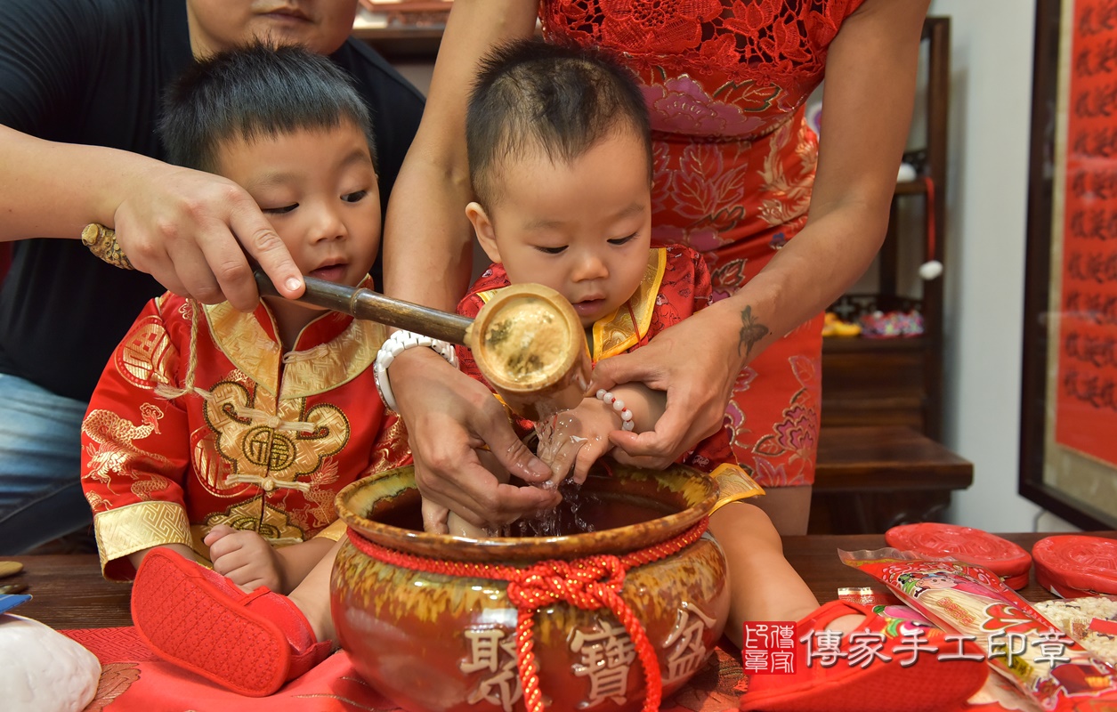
1. Give me the range from the camera to the older boy at (246, 384).
1.008m
2. Tell me if the bamboo ladle at (497, 335) is beyond 1m from the camera.
No
3. Find the distance between the red embroidered jacket at (231, 429) and the camera.
1.004m
4. Give me the depth of the packaged red snack at (964, 548).
0.892m
